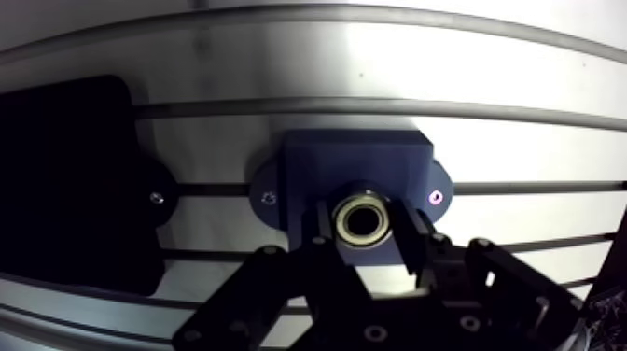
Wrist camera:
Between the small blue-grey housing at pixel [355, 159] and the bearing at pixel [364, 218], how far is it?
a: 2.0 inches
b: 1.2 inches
b
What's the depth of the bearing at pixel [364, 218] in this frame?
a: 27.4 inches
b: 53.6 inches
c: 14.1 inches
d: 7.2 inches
d
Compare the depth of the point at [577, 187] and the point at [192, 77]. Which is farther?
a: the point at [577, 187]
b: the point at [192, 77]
a
